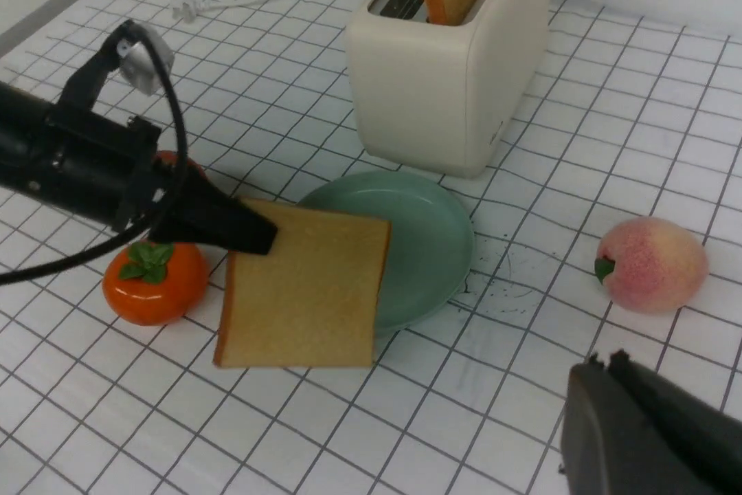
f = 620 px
Can you estimate how wide the bread at (301, 294) actually is in millimetres? Leave out the unit.
=> 106
From this photo, how wide is the peach in millimetres? Leave out the unit.
=> 76
Camera-to-plate range in millimetres? Leave out the unit.
=> 618
